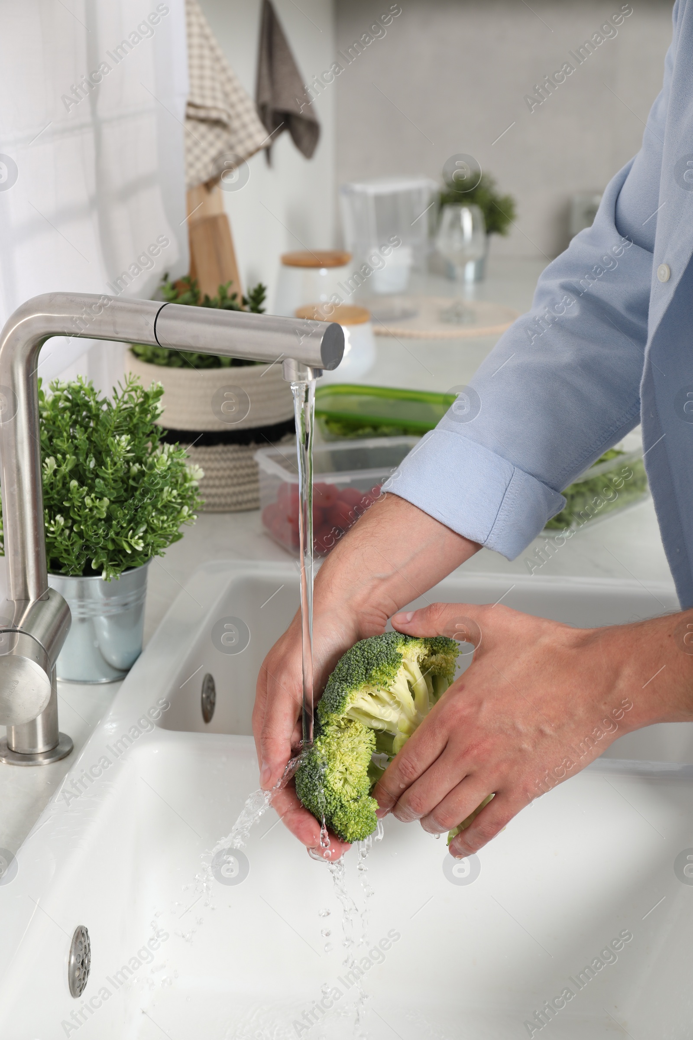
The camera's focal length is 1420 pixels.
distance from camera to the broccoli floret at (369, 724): 940 mm.
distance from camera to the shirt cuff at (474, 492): 1052 mm.
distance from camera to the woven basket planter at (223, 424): 1356 mm.
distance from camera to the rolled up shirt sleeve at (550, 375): 1071 mm.
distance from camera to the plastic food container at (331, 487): 1309 mm.
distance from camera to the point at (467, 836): 919 mm.
